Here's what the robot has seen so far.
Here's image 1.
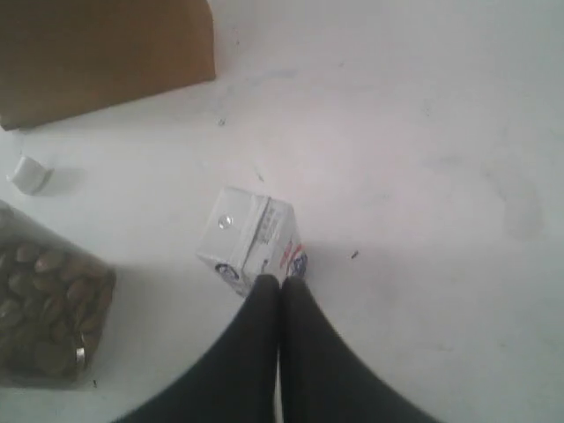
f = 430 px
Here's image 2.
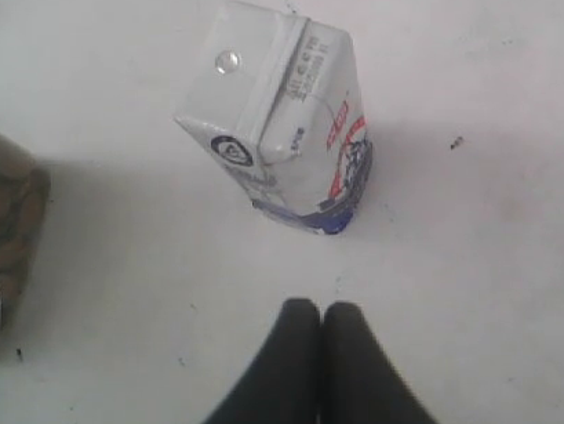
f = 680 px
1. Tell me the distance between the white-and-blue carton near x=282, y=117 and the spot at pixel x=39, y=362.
about 17.3 centimetres
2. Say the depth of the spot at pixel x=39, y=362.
about 30.3 centimetres
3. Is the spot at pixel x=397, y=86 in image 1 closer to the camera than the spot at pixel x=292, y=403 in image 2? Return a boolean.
false
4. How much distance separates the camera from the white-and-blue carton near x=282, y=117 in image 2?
about 19.7 centimetres
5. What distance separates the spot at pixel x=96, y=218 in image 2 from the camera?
about 31.6 centimetres
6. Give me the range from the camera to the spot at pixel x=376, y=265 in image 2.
about 28.2 centimetres
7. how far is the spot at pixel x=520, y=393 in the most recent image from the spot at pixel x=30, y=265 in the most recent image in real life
about 21.3 centimetres
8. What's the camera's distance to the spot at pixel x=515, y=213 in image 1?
about 31.9 centimetres
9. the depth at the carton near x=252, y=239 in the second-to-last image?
about 23.1 centimetres
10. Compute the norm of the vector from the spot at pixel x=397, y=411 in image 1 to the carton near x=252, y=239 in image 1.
about 17.1 centimetres
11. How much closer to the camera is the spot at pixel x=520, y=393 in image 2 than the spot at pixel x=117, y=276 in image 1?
8.9 centimetres
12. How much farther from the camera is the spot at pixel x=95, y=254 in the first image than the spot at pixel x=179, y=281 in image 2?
5.8 centimetres
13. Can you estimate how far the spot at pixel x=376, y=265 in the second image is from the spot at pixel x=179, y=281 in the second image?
about 8.5 centimetres
